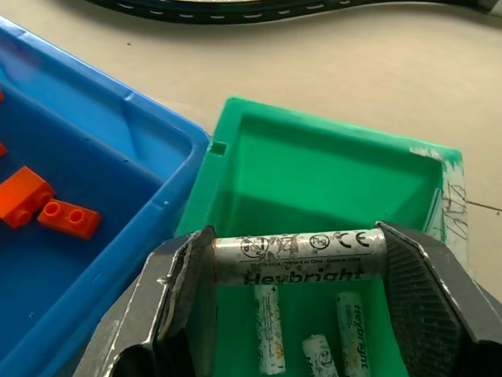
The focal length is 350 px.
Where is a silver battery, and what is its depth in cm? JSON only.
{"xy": [297, 256], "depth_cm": 9.3}
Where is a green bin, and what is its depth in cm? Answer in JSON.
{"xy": [329, 166], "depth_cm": 17.5}
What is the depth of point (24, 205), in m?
0.195
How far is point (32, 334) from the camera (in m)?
0.128
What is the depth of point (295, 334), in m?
0.185
